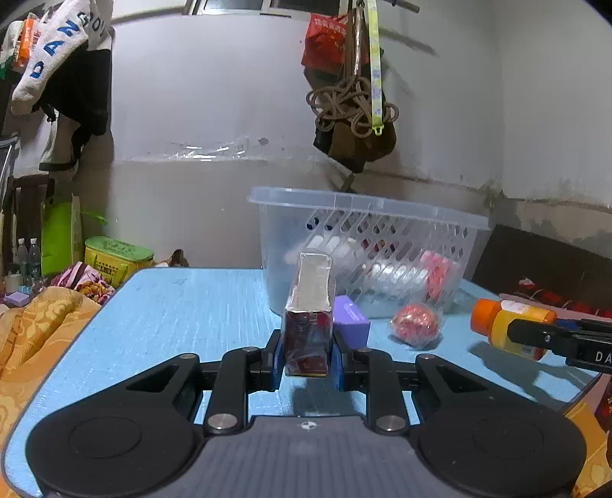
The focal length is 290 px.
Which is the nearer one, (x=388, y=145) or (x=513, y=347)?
(x=513, y=347)

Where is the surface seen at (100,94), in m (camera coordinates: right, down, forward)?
(-0.790, -0.683, 0.721)

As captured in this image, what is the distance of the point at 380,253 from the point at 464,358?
0.443ft

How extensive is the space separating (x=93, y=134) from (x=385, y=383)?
49.55 inches

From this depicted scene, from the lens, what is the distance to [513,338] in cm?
17.3

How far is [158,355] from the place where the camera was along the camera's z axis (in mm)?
201

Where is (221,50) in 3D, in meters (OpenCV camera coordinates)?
(-0.335, -0.881, 0.849)

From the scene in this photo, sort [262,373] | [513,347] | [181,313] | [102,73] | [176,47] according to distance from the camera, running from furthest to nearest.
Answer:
[176,47] > [102,73] > [181,313] > [513,347] > [262,373]

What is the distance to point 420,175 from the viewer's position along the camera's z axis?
1.127m

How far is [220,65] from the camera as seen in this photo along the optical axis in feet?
2.854

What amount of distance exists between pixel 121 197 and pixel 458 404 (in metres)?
1.214

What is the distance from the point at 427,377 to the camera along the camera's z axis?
8.2 cm

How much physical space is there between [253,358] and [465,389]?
7.8 centimetres

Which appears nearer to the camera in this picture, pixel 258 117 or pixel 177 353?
pixel 177 353

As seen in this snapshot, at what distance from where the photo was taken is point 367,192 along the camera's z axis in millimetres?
1109

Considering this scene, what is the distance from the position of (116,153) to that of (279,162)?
675 millimetres

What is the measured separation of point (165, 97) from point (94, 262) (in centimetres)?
68.6

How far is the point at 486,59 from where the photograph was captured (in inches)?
38.99

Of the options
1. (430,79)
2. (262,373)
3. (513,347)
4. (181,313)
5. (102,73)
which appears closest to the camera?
(262,373)

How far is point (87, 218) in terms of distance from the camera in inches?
36.23

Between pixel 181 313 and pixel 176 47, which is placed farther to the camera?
pixel 176 47

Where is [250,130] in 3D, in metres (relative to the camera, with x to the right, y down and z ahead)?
(-0.207, -0.532, 0.972)

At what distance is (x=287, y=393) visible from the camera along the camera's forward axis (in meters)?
0.184
